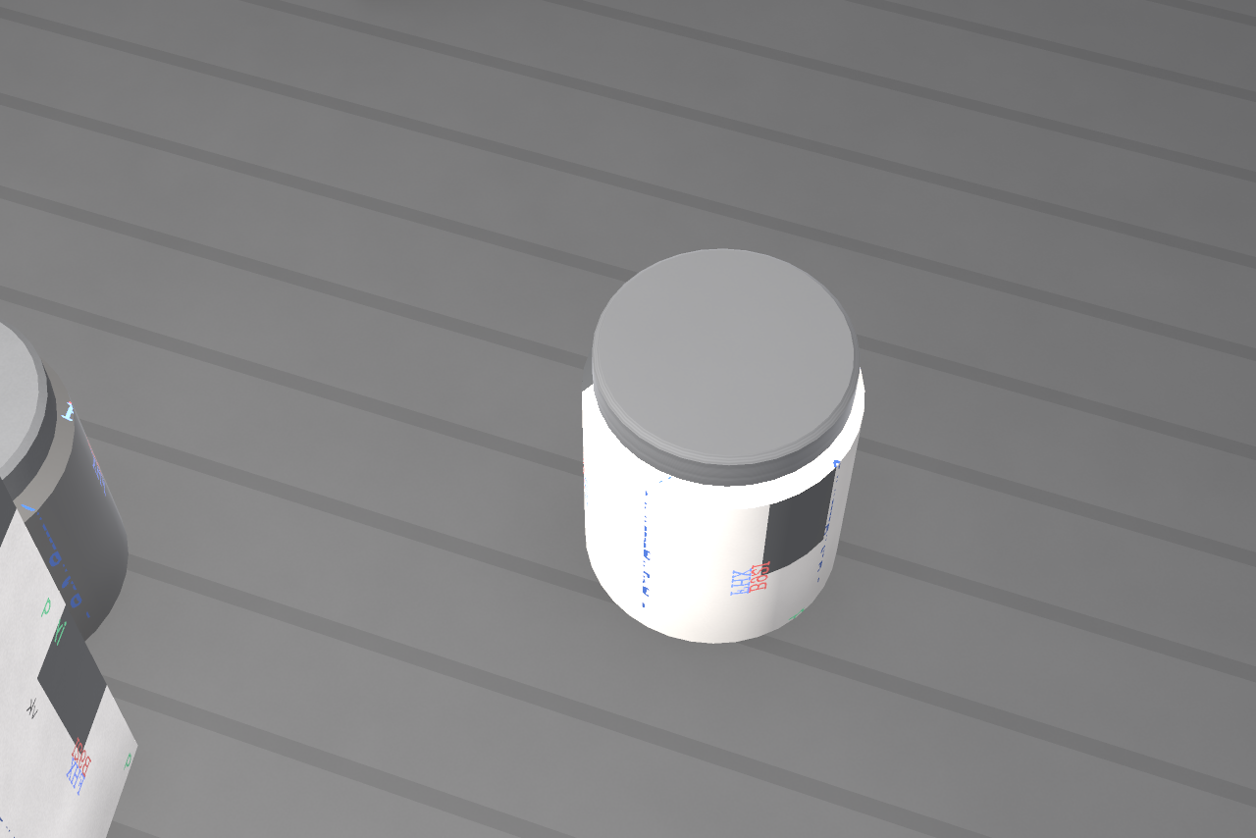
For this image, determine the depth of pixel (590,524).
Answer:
585 millimeters
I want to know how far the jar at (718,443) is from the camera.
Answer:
512 millimeters
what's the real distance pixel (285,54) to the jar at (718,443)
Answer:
322 millimeters
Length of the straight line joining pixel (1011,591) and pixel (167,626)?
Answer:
275 millimeters
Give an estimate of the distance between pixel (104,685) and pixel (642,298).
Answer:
192 millimeters
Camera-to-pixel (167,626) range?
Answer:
600 millimeters
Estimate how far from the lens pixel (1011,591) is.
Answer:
608 millimeters
